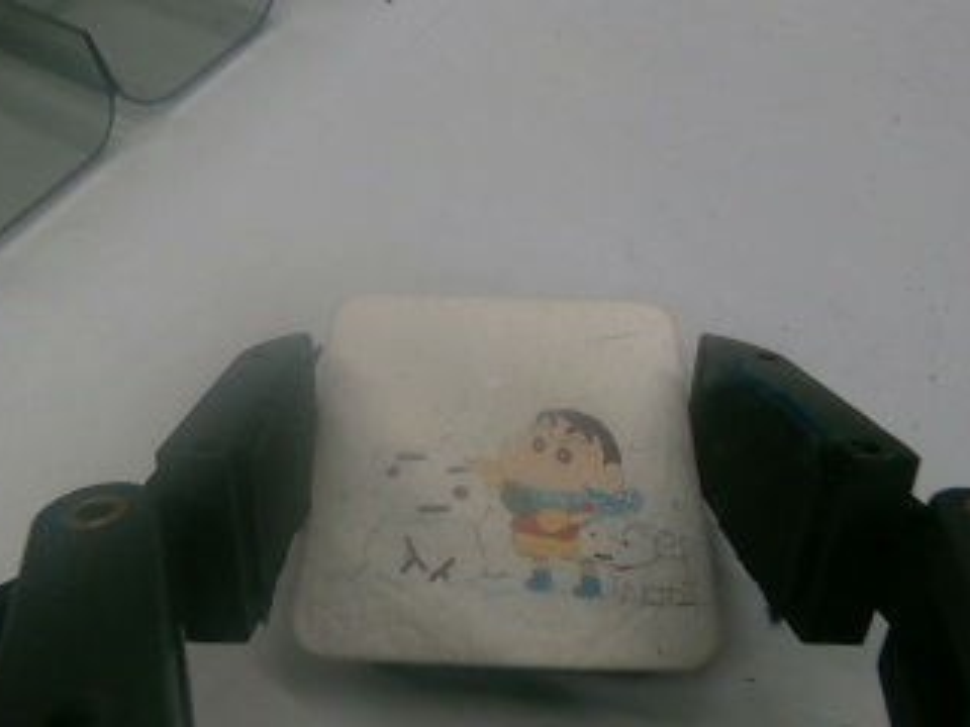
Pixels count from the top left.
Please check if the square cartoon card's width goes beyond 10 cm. no
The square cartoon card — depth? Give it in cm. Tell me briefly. The distance from the camera to the square cartoon card is 8 cm.
